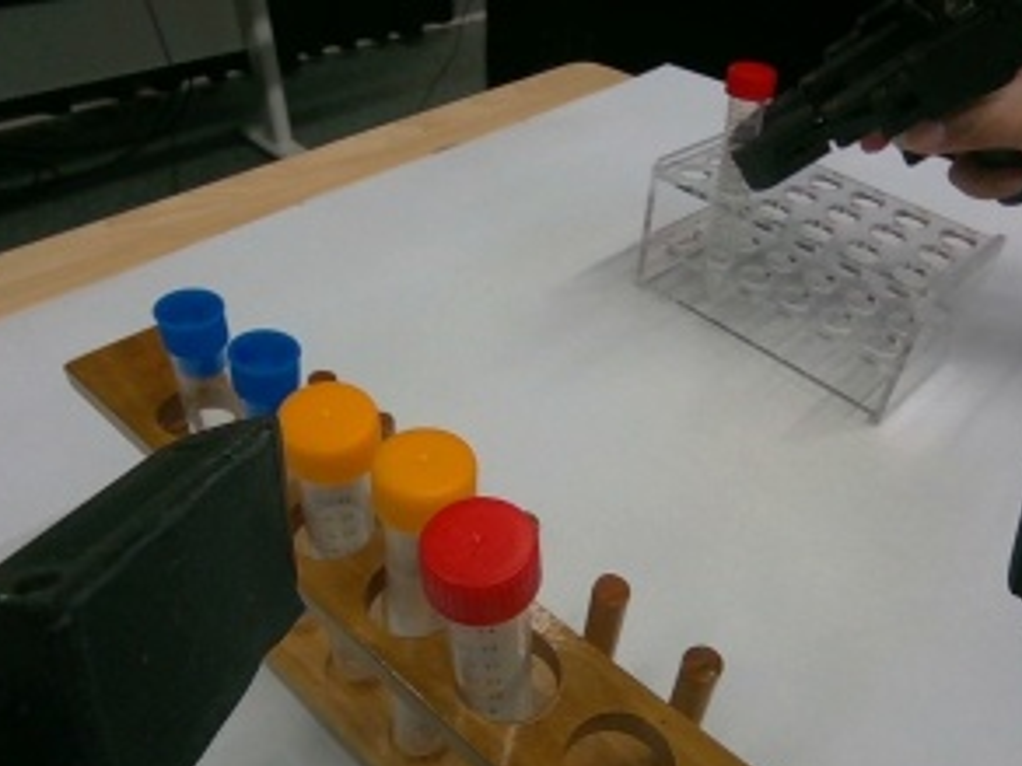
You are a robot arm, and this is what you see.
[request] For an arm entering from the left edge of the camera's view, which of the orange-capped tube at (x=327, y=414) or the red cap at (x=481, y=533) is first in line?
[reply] The orange-capped tube.
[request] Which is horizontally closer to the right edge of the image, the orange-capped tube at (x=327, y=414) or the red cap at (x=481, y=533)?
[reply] The red cap.
